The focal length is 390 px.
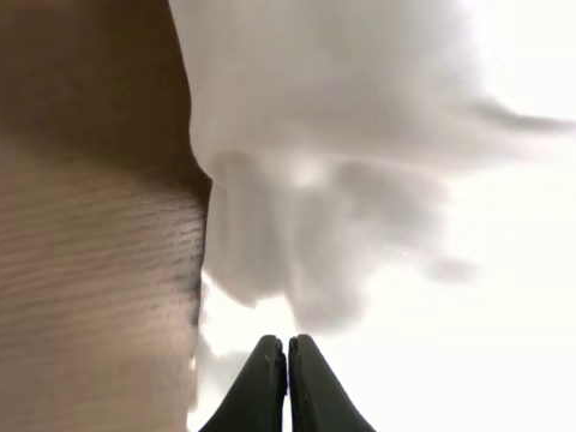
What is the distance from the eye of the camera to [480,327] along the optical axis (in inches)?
5.60

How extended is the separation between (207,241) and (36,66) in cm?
6.5

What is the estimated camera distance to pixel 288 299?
0.127 m

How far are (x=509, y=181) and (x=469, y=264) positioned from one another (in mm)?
30

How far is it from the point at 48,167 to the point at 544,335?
0.180m

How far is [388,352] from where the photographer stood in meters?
0.141

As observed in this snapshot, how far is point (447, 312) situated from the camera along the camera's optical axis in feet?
0.452

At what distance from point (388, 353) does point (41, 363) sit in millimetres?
122

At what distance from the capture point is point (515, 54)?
4.30 inches

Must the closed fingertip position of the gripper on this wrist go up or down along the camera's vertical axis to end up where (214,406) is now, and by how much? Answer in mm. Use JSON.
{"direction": "down", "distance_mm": 38}

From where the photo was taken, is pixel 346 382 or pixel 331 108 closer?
pixel 331 108

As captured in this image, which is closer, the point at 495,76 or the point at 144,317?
the point at 495,76

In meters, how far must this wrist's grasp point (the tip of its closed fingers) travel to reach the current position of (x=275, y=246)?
0.035

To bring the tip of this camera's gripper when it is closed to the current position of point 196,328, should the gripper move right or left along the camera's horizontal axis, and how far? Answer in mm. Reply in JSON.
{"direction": "left", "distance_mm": 31}

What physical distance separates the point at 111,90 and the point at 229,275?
63mm

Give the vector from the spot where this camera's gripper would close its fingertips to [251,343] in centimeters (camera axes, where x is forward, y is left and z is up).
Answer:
(3.8, 1.1, -1.0)

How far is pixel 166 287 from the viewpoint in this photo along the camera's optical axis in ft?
0.420

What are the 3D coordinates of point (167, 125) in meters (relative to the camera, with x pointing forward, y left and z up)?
(0.109, 0.034, 0.025)

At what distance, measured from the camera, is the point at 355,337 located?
0.449 feet

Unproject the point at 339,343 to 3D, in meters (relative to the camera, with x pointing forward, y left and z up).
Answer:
(0.137, -0.018, -0.045)

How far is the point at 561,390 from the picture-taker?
157 mm

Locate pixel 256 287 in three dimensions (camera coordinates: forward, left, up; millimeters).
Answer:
(125, 10, -23)

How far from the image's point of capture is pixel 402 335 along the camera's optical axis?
0.139 m

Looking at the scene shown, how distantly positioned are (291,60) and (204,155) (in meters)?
0.035

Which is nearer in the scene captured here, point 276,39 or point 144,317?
point 276,39
